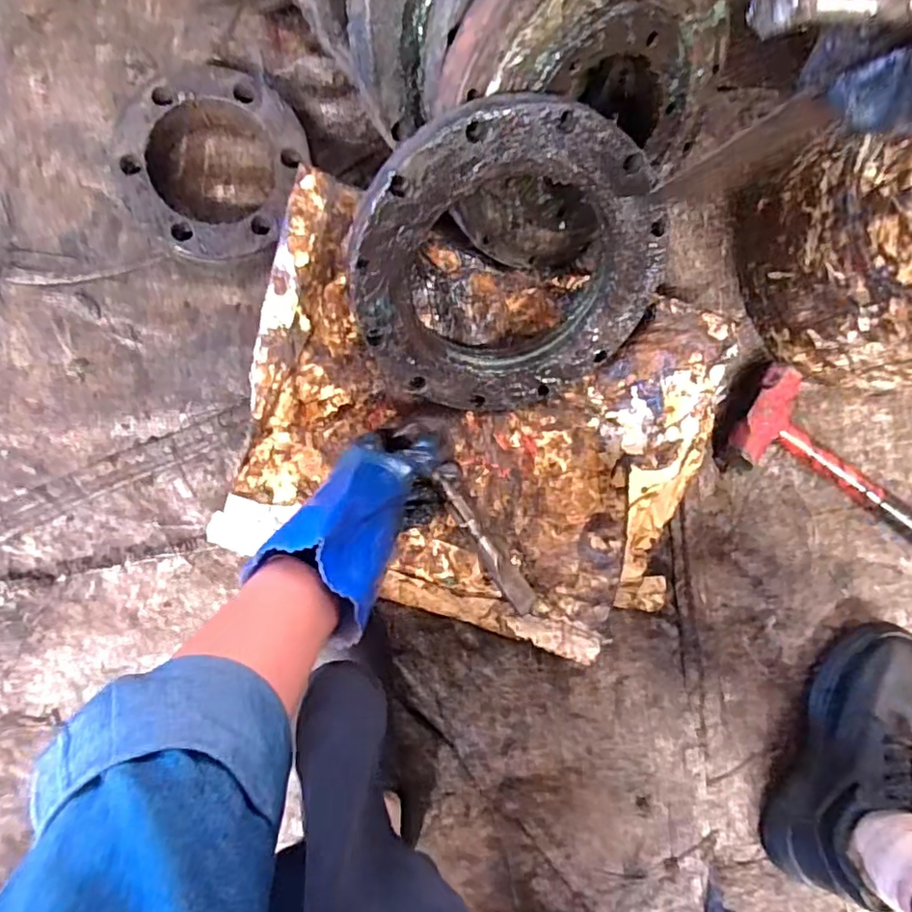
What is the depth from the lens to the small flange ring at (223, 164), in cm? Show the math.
Opposite edges: (211, 65), (211, 262)
Actual span parallel to the image plane: about 17.2 cm
Apparent span = 262 - 65 = 197 px
Focal length: about 600 px
Depth = focal length * actual span / apparent span = 600 * 17.2 / 197 = 52.4 cm
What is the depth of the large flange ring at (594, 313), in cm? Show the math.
Opposite edges: (346, 248), (666, 248)
Actual span parallel to the image plane: about 25.9 cm
Apparent span = 666 - 346 = 320 px
Depth = focal length * actual span / apparent span = 600 * 25.9 / 320 = 48.6 cm
